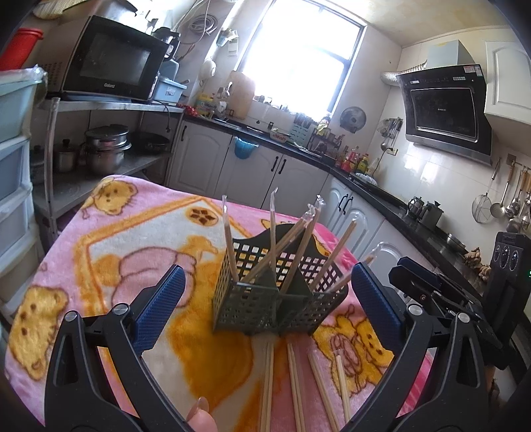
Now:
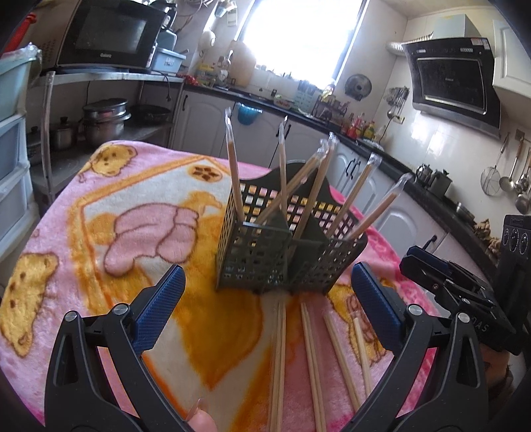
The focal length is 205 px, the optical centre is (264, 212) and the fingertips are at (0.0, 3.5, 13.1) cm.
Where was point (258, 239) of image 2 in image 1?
[250, 294]
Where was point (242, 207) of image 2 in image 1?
[235, 267]
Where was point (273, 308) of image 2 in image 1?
[263, 348]
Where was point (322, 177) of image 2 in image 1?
[309, 236]
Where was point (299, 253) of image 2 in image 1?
[285, 304]
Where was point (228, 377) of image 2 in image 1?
[224, 404]
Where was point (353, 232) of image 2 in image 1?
[336, 284]
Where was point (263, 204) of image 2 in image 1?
[255, 260]
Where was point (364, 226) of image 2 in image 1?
[346, 280]
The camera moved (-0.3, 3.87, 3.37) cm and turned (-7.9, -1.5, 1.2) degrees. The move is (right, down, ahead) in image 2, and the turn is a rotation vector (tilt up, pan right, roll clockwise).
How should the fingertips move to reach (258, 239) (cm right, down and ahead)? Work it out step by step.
Match in image 1: (250, 294)
Lens distortion: too large to triangulate
Estimated depth ≈ 20.8 cm
Right of the camera = (x - centre x) * depth / focal length = (258 - 264) * 20.8 / 205 = -0.6 cm
Down from the camera = (y - centre y) * depth / focal length = (239 - 212) * 20.8 / 205 = 2.7 cm
Offset = (right, down, depth) - fingertips = (-0.6, 2.7, 20.8) - (0.0, 3.5, 13.1) = (-0.6, -0.8, 7.7) cm
Is that point where the fingertips would close? no
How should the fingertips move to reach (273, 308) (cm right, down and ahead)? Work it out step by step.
Match in image 1: (263, 348)
Lens distortion: too large to triangulate
Estimated depth ≈ 24.3 cm
Right of the camera ≈ 1.2 cm
Down from the camera ≈ 12.4 cm
Offset = (right, down, depth) - fingertips = (1.2, 12.4, 24.3) - (0.0, 3.5, 13.1) = (1.2, 8.9, 11.2) cm
Is that point where the fingertips would close? no
